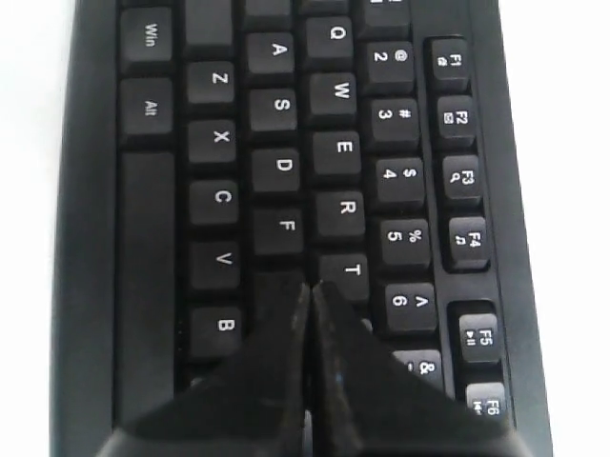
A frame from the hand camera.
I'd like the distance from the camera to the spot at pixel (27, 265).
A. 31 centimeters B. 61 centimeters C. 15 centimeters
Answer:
C. 15 centimeters
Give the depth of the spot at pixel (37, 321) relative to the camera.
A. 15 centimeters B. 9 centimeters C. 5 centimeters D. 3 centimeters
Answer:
A. 15 centimeters
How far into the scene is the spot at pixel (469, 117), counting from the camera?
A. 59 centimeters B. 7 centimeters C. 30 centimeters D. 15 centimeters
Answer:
D. 15 centimeters
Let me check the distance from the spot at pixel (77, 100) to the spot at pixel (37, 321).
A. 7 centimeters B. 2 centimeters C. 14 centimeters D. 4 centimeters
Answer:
A. 7 centimeters
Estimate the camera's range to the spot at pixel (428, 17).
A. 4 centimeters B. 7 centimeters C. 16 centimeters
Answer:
C. 16 centimeters
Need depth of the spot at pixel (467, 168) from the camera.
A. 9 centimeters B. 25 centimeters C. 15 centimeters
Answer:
C. 15 centimeters
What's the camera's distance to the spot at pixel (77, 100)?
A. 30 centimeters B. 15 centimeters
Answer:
B. 15 centimeters
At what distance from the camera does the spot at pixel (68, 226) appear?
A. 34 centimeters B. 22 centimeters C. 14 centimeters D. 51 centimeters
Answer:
C. 14 centimeters
